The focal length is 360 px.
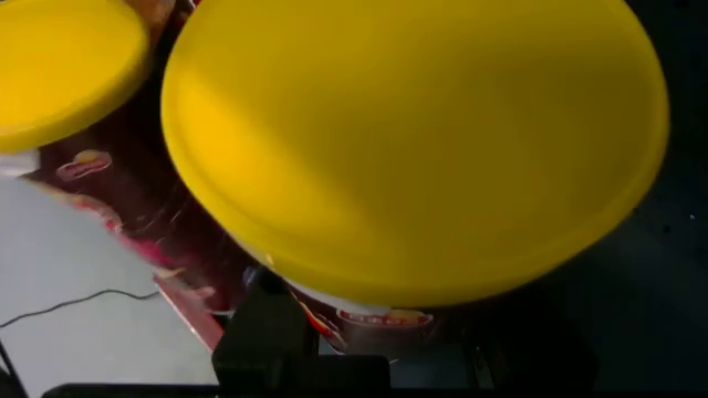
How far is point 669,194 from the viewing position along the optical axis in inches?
10.68

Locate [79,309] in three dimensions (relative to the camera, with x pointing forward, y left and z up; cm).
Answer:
(121.6, 91.2, -36.4)

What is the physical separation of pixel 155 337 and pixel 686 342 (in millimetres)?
1300

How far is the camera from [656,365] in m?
0.254

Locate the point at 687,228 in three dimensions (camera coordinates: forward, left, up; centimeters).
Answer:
(27.6, -25.5, -2.1)

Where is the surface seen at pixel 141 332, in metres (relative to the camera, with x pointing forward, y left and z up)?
(1.179, 0.684, -0.428)

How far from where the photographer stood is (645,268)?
285 mm

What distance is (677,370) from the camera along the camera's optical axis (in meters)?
0.251

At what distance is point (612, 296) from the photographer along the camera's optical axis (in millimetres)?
277

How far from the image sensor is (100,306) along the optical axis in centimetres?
122.1

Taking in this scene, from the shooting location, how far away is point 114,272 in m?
1.287

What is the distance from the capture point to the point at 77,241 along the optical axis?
1.343 m

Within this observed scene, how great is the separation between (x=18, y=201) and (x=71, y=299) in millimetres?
495

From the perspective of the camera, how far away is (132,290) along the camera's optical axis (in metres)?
1.252
